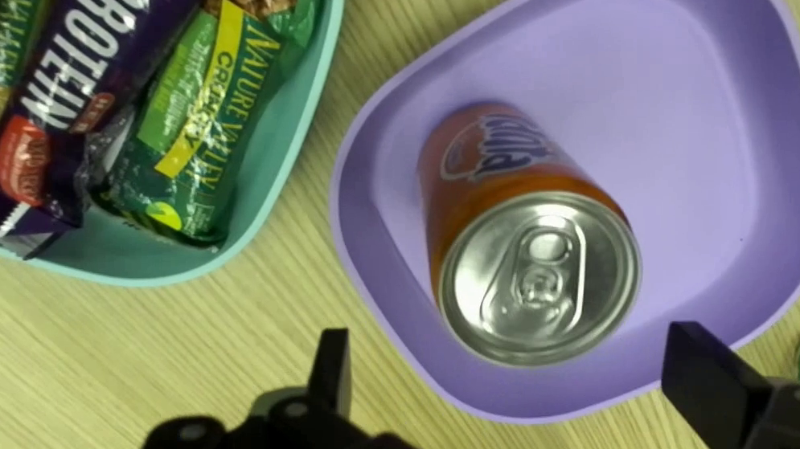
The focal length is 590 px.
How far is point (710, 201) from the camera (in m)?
0.261
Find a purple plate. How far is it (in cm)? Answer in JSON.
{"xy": [666, 83], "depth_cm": 23.6}
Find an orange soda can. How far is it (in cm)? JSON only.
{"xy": [533, 250], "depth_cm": 13.9}
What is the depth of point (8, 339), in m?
0.286
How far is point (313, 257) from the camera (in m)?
0.270
